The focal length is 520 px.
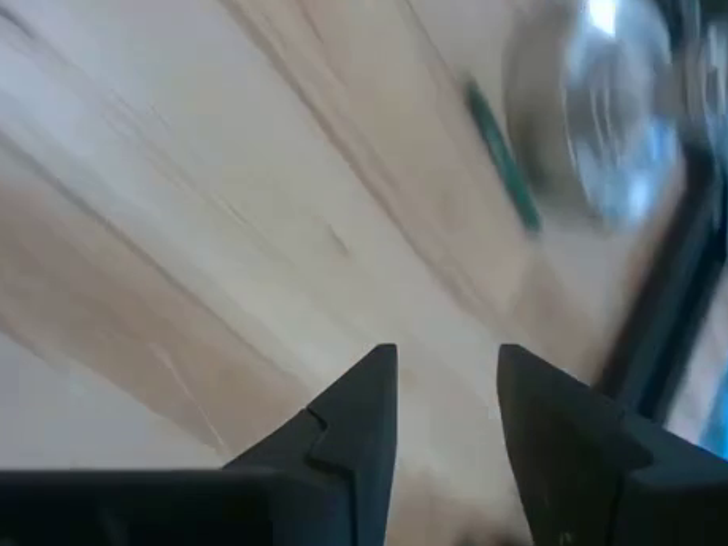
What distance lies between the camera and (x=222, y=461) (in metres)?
0.181

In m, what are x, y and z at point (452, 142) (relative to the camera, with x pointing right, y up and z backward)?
(0.042, 0.061, -0.239)

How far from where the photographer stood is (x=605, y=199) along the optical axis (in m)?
0.260

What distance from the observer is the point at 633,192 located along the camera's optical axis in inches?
10.81

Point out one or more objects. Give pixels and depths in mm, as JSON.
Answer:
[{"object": "green pen", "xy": [503, 154], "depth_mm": 259}]

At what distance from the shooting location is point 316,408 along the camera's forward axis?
0.074 m

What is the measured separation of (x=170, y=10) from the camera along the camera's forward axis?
165mm

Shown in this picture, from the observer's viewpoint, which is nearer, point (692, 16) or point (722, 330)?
point (692, 16)

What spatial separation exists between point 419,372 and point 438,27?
0.512 feet

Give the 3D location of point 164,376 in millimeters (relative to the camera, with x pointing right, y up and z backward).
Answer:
(-63, -33, -168)

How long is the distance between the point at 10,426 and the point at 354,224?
127 mm

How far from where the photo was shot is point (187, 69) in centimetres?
16.9

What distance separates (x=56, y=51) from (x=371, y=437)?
144mm

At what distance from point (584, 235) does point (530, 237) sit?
0.178 feet

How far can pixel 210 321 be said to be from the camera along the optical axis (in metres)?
0.176

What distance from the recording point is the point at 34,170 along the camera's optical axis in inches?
5.77

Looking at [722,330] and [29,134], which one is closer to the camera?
[29,134]

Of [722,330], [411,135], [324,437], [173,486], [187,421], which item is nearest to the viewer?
[173,486]
